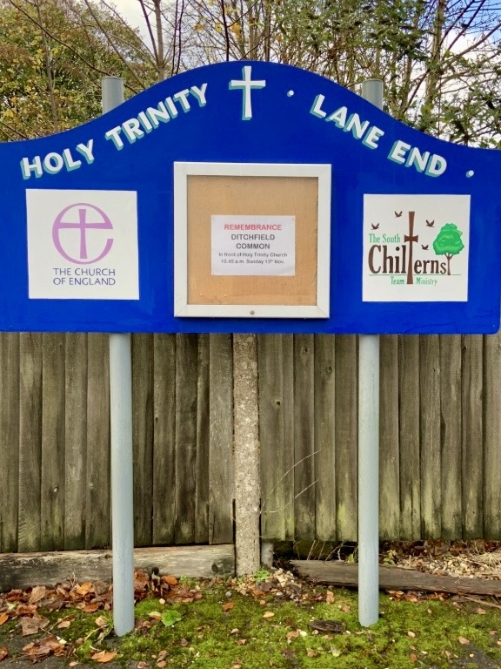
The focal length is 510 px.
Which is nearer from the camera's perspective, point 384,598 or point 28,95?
point 384,598

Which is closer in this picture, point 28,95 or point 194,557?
point 194,557

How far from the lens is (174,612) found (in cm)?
309

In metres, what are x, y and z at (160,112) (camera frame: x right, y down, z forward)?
(-0.49, -1.20, 2.79)

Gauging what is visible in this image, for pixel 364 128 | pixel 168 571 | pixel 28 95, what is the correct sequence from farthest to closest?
pixel 28 95 > pixel 168 571 > pixel 364 128

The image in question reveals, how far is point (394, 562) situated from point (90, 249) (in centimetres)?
288

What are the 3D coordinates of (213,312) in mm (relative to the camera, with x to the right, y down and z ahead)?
(-205, -123, 2855)

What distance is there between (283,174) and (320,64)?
2.90 meters

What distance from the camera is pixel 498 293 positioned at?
9.73 ft

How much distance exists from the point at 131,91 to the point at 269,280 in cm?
334

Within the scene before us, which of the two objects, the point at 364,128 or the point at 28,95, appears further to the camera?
the point at 28,95

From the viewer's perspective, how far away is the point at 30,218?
9.23ft

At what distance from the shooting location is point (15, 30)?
724 cm

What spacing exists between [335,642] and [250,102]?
3.02 m

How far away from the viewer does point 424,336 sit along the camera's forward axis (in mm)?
3615

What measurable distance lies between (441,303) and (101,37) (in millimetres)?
6559

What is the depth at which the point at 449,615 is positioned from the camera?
10.3ft

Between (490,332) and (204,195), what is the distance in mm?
1819

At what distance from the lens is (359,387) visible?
300 cm

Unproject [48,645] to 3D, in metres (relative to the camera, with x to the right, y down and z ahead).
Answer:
(-1.12, 1.72, 2.85)

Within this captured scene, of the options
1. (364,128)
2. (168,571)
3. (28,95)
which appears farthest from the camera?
(28,95)

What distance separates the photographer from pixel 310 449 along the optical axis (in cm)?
354

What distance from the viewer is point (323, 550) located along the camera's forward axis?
3586mm
